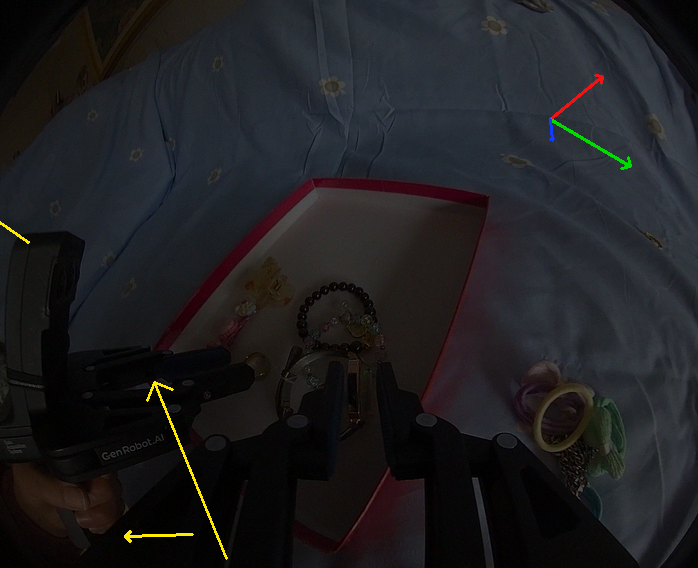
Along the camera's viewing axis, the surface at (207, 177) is 51.4 cm out.
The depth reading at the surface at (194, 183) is 53.1 cm.
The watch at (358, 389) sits 13.5 cm from the camera.
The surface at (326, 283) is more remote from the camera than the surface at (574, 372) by 9.9 cm.
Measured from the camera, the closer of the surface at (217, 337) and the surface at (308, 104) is the surface at (217, 337).
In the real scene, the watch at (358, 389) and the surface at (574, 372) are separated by 14.2 cm, point to point.
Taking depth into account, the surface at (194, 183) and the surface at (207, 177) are 5.1 cm apart.
